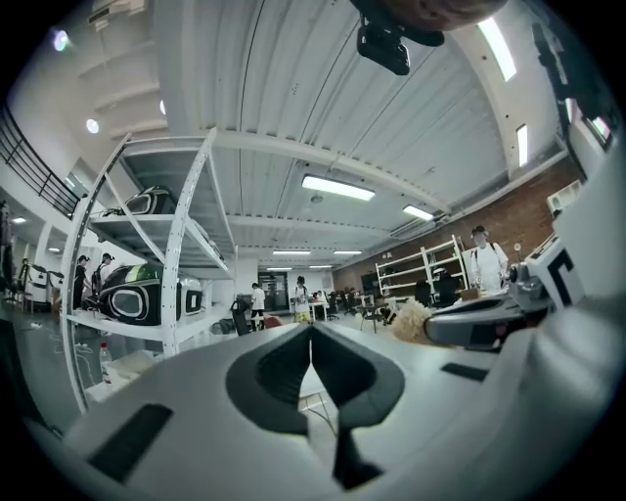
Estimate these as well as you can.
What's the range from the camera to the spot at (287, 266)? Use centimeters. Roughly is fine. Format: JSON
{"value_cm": 558}
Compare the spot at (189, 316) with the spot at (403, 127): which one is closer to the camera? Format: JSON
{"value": "spot at (189, 316)"}
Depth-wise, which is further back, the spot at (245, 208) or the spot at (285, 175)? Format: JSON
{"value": "spot at (245, 208)"}
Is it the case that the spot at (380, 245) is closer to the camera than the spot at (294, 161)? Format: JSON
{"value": false}
